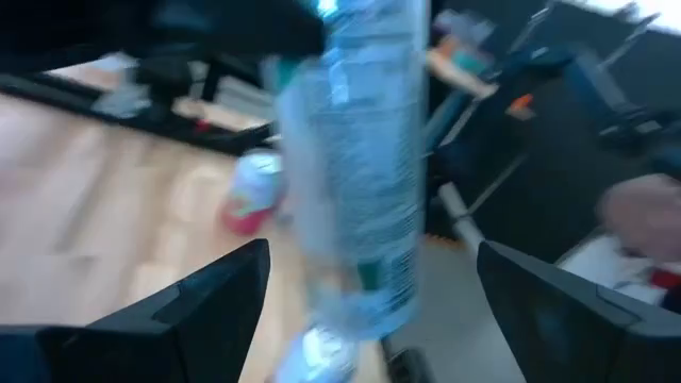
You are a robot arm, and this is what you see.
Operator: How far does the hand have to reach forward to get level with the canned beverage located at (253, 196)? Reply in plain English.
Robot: The approach depth from the fingertips to the canned beverage located at (253, 196) is about 35.5 centimeters.
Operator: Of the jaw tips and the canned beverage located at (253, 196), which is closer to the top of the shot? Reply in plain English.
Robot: The canned beverage located at (253, 196) is nearer the top of the shot than the jaw tips.
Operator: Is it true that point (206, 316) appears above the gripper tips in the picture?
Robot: No.
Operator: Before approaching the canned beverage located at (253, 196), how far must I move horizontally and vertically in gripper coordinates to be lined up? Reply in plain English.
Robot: The sideways and vertical offset from the gripper's axis to the canned beverage located at (253, 196) is 13.6 centimeters to the left and 11.0 centimeters down.
